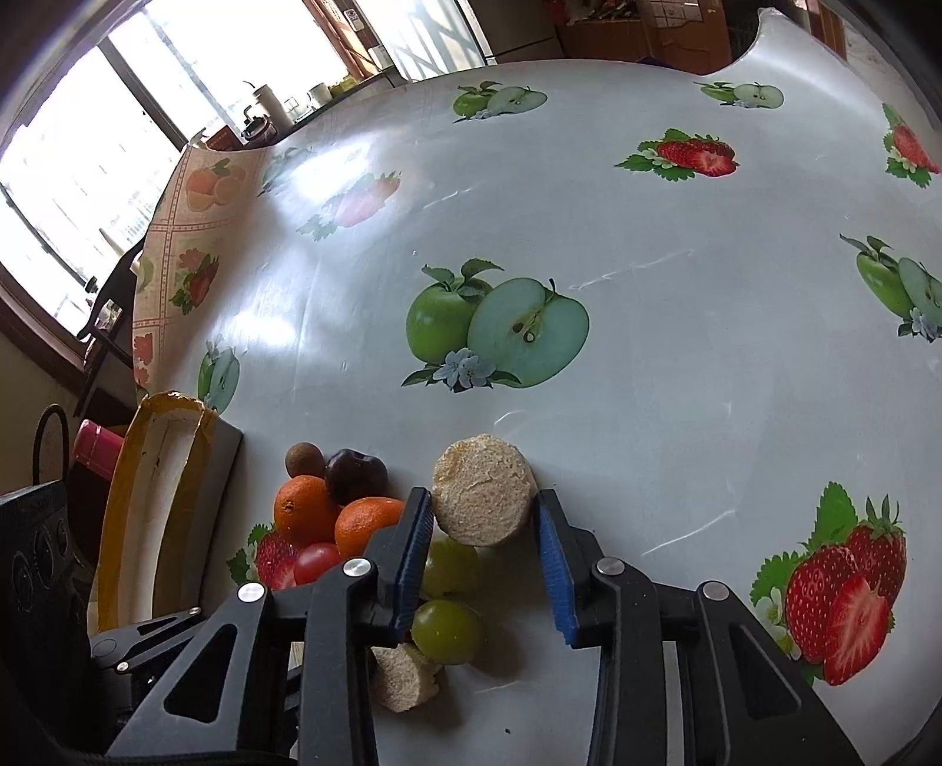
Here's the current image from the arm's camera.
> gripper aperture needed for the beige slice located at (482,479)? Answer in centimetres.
3.4 cm
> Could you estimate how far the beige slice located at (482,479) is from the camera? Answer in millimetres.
117 mm
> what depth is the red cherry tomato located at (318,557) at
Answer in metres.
0.131 m
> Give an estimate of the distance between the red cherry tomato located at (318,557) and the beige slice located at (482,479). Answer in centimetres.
8.0 cm
